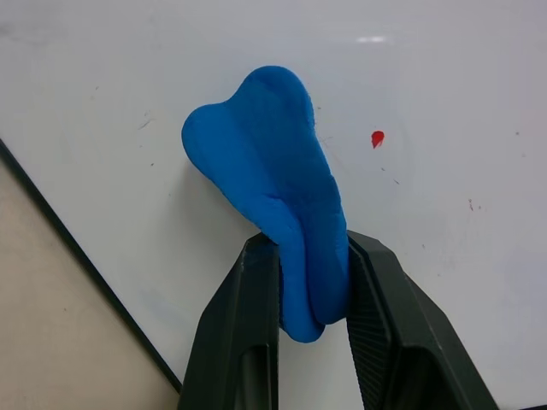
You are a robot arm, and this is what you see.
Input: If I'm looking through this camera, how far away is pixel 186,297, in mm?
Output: 118 mm.
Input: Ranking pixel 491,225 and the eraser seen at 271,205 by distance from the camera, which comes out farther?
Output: Pixel 491,225, by depth.
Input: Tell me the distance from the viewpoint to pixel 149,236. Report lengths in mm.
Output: I'd estimate 116 mm.
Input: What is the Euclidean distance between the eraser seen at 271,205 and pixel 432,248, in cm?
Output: Looks like 7 cm.
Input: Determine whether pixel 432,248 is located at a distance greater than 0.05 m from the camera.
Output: yes
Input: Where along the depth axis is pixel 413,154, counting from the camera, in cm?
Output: 12 cm.
